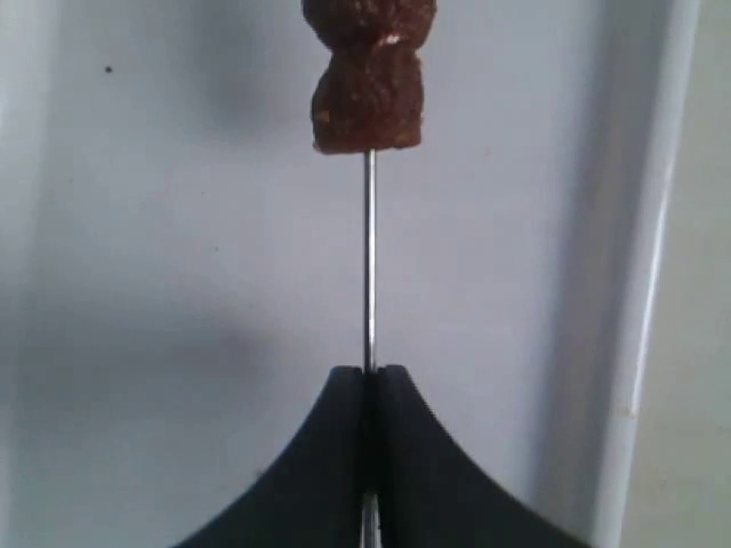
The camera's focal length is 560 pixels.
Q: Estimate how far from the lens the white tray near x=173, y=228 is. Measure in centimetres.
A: 16.4 cm
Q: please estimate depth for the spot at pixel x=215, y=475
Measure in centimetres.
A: 16.3 cm
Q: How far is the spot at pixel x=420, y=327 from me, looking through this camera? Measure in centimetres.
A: 14.8 cm
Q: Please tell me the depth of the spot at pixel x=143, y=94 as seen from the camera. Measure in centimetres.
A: 16.5 cm
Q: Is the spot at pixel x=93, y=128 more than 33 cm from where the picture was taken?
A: no
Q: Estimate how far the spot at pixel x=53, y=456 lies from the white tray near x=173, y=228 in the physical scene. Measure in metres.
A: 0.081 m
